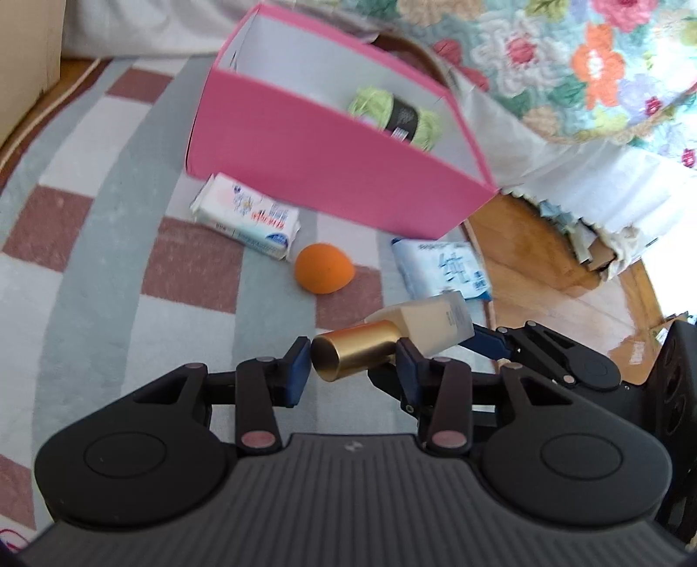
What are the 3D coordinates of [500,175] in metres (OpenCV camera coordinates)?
(0.258, -0.164, 0.507)

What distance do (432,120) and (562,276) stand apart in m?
0.489

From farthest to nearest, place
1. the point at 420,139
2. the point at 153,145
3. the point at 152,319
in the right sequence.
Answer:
the point at 420,139 > the point at 153,145 > the point at 152,319

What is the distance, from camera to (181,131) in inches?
10.55

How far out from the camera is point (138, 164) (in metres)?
0.227

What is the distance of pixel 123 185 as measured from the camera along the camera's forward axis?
21.2 centimetres

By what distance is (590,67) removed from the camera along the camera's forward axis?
0.331 metres

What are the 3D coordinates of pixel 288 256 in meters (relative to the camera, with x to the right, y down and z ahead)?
(-0.052, -0.011, 0.264)

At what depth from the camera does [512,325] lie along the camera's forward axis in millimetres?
412

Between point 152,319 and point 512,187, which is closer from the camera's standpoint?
point 152,319

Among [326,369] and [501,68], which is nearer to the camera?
[326,369]

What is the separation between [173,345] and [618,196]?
0.786 metres

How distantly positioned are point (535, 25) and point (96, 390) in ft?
1.903

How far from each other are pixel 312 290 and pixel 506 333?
0.475 feet

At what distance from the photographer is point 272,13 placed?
28.3cm

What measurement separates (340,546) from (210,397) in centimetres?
6.4

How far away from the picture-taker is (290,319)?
24.2cm

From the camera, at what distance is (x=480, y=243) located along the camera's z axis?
1.531ft

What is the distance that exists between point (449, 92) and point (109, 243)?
0.436 meters

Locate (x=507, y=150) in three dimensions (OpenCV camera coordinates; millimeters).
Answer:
(252, -192, 458)

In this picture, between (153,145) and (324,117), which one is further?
(153,145)

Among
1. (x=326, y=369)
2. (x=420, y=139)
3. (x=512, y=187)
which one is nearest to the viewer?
(x=326, y=369)

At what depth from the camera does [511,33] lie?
0.312 m
